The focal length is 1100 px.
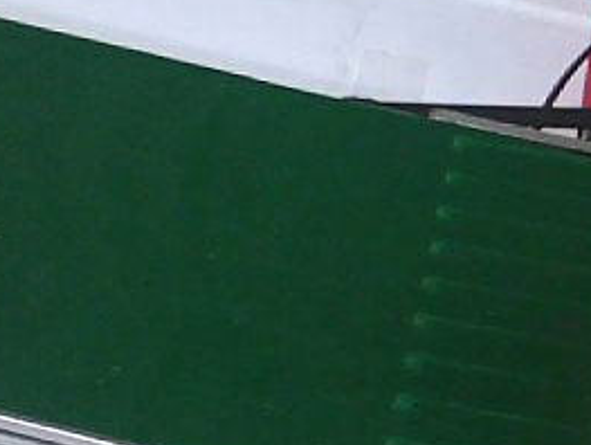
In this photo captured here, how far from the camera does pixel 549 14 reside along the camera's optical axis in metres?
0.526

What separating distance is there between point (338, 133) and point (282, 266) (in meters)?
0.058

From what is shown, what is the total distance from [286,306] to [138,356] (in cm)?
4.8

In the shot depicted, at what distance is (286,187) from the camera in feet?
1.214

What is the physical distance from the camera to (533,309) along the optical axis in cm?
34.6

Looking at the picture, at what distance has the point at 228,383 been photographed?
1.070 ft

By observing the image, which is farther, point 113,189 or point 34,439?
point 113,189

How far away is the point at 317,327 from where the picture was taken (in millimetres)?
339

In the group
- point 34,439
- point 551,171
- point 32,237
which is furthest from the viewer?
point 551,171

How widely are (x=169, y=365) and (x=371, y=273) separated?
71 millimetres

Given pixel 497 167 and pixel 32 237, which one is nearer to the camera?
pixel 32 237

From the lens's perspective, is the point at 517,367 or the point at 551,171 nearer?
the point at 517,367

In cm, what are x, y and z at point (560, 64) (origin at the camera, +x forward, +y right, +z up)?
(50.8, 12.1, 7.2)

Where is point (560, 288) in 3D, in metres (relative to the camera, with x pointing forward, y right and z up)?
(0.351, 0.085, -0.021)

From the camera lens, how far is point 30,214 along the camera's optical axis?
14.15 inches

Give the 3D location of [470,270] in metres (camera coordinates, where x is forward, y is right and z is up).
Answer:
(0.354, 0.056, -0.016)

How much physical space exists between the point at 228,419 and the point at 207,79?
5.21 inches

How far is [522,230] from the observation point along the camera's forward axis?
364mm

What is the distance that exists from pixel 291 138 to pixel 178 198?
0.150 feet

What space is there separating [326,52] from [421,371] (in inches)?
8.40

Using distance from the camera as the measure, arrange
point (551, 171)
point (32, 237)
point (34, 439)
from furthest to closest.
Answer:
point (551, 171) > point (32, 237) > point (34, 439)

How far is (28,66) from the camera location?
15.58 inches

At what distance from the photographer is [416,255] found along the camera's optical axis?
35.6cm
